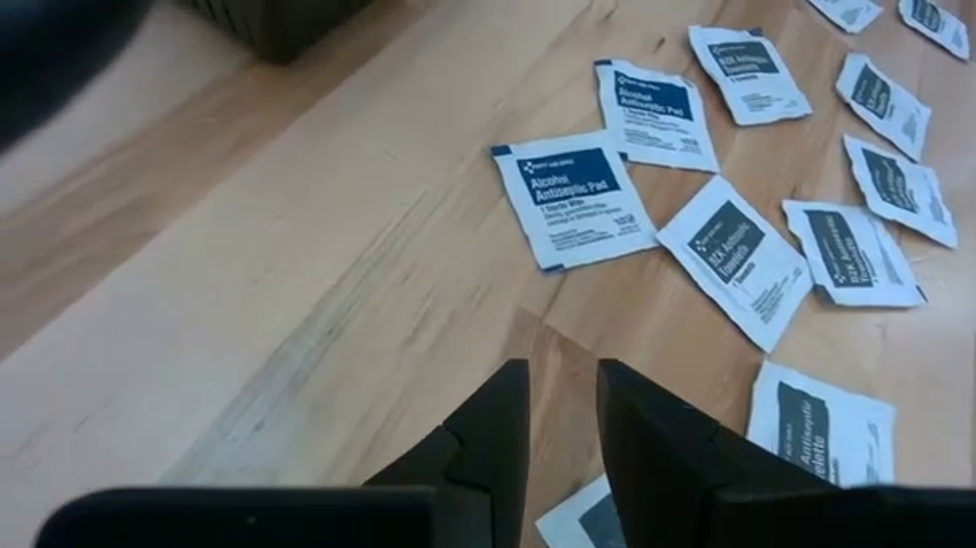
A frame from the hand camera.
Operator: Project the centers of the small white printed packet @ 886,105 and the alcohol pad packet @ 585,220 onto the image's horizontal axis. Which end of the resulting interval, right or left, comes from the small white printed packet @ 886,105?
Robot: Right
Operator: Turn this picture upside down. Is the alcohol pad packet @ 585,220 then on the right or left of the small white printed packet @ 886,105?
Robot: Right
Operator: Is it correct to say that the alcohol pad packet @ 585,220 sits nearer to the camera than the small white printed packet @ 886,105?
Robot: Yes
Operator: If they were exactly equal in size, which would fill less of the frame: the alcohol pad packet @ 585,220 or the small white printed packet @ 886,105?
Robot: The small white printed packet
